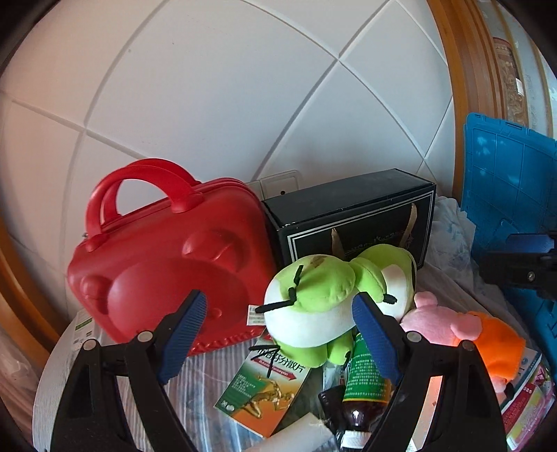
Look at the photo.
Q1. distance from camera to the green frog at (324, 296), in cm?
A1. 17.8

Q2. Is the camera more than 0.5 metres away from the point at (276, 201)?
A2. No.

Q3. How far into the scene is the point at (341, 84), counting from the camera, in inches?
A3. 15.4

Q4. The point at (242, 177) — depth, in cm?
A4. 44.2

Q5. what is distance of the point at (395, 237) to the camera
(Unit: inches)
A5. 11.3

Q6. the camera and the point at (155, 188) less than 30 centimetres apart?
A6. No.

